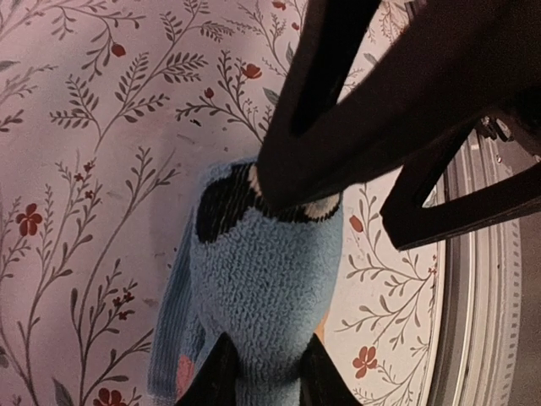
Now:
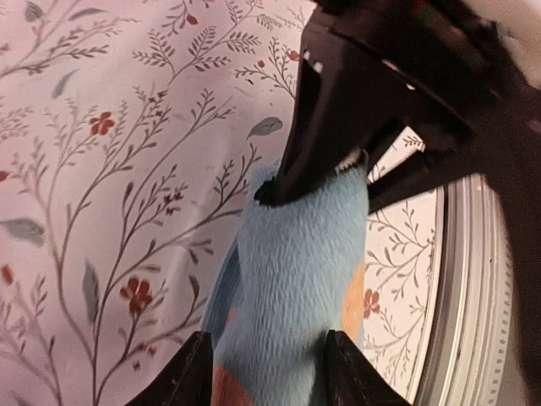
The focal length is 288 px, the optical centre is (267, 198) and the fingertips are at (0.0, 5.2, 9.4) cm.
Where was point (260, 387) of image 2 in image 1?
out of view
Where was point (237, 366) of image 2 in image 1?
out of view
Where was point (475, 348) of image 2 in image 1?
[484, 360]
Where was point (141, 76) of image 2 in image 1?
[63, 146]
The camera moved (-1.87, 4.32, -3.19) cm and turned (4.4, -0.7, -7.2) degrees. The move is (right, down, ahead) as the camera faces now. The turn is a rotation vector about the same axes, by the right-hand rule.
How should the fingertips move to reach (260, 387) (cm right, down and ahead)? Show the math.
Same point in image 1: out of view, so can't triangulate
Depth by eye ≈ 8.1 cm
Right of the camera ≈ -0.2 cm
Down from the camera ≈ 6.2 cm
Offset = (right, down, depth) − fingertips = (-0.2, 6.2, 8.1) − (0.0, 5.2, 9.4) = (-0.2, 1.0, -1.3) cm
Would the fingertips close on that exact spot? yes
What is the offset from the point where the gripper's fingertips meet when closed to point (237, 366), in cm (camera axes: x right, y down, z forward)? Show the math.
Same point in image 1: out of view, so can't triangulate
Depth by eye ≈ 8.7 cm
Right of the camera ≈ -1.0 cm
Down from the camera ≈ 5.8 cm
Offset = (right, down, depth) − fingertips = (-1.0, 5.8, 8.7) − (0.0, 5.2, 9.4) = (-1.0, 0.6, -0.7) cm
Would the fingertips close on that exact spot? yes
